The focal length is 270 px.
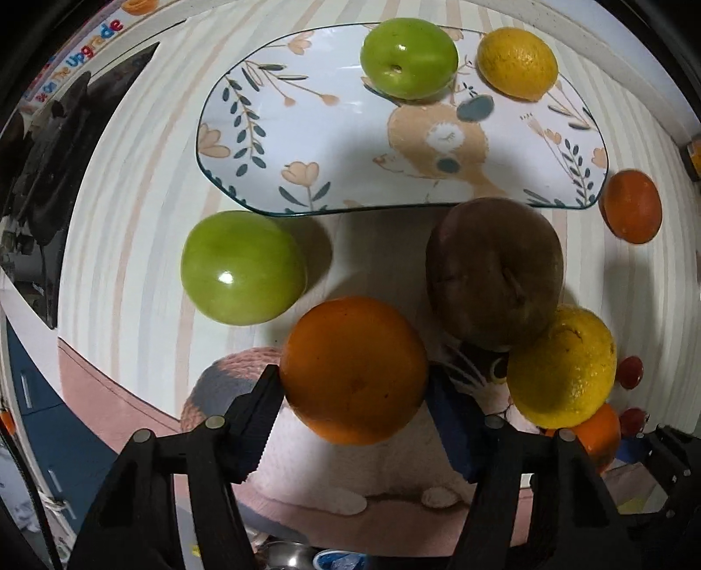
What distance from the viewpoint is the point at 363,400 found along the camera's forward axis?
94 mm

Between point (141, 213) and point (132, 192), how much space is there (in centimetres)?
2.9

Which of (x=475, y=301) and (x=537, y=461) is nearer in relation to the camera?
(x=537, y=461)

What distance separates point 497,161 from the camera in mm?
129

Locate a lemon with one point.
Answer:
(517, 62)

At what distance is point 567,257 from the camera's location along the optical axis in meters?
0.134

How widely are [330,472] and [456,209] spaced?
15.9cm

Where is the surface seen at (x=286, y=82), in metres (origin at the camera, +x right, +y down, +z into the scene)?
(-0.046, -0.150, 0.139)

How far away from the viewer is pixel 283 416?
0.144 metres

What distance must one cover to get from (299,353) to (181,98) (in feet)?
0.814

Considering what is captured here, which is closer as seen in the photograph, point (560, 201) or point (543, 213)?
point (560, 201)

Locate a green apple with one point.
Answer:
[408,57]

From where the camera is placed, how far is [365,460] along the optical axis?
140mm

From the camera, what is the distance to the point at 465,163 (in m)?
0.131

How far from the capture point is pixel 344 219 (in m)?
0.143

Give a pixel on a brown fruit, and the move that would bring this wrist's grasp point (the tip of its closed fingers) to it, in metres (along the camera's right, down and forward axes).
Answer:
(495, 272), offset (0.049, -0.044, -0.047)

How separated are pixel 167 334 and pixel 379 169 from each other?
0.554ft

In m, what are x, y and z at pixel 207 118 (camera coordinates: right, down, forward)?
(-0.090, -0.112, 0.122)

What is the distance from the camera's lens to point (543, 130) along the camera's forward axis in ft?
0.418

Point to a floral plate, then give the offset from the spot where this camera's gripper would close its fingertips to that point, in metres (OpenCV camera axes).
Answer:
(272, 145), offset (-0.048, -0.127, 0.008)
